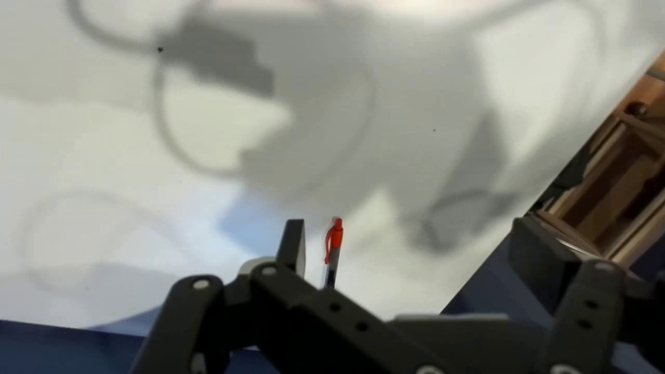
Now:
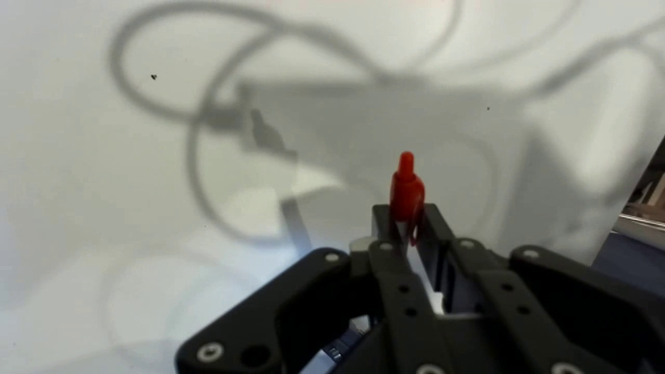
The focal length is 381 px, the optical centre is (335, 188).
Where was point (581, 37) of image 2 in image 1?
[516, 91]
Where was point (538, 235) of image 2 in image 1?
[449, 234]
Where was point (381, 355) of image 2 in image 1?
on the gripper
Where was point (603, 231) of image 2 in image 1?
[497, 239]
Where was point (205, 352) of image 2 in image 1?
on the gripper
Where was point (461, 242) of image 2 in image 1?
on the gripper
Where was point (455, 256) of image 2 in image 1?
on the gripper
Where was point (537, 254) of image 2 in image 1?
on the gripper
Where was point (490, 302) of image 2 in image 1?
on the gripper
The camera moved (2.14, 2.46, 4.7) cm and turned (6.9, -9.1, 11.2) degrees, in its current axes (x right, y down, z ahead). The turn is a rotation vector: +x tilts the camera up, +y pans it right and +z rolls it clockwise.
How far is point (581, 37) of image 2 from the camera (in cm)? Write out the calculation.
Same point in image 1: (516, 91)
Lens distortion: small
With the camera's turn undone = (516, 91) rotated by (-6.9, 9.1, -11.2) degrees = (569, 91)
Disparity in y = 91 - 37 = 54 px
Pixels from centre = 91 - 188 = -97 px
Depth = (focal length * move down - pixels from centre * move ahead) / disparity = (381 * 2.46 - (-97) * 4.7) / 54 = (937.26 - (-455.9)) / 54 = 1393.16 / 54 = 25.8 cm
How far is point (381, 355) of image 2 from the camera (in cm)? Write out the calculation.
Same point in image 1: it moves with the camera, so can't triangulate
Depth ≈ 8.4 cm
